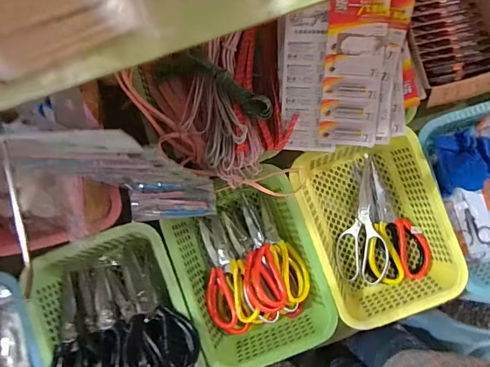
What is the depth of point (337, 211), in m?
0.638
